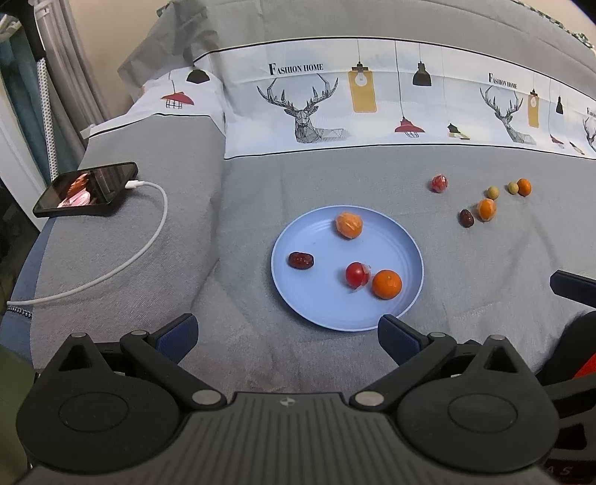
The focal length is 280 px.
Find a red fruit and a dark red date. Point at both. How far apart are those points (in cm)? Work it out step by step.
Red fruit: at (357, 273), depth ≈ 32.2 cm
Dark red date: at (297, 260), depth ≈ 35.4 cm
Offset across the image ≈ 7.2 cm
Depth offset = 35.4 − 32.2 = 3.2 cm
Distance = √(offset across the image² + depth offset²) = √(7.2² + 3.2²) = 7.9 cm
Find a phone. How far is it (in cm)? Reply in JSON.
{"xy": [94, 191], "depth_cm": 24.7}
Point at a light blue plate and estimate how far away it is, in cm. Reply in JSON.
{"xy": [317, 293], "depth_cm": 33.8}
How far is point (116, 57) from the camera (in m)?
0.61
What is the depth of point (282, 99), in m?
0.58
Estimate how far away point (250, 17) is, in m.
0.45
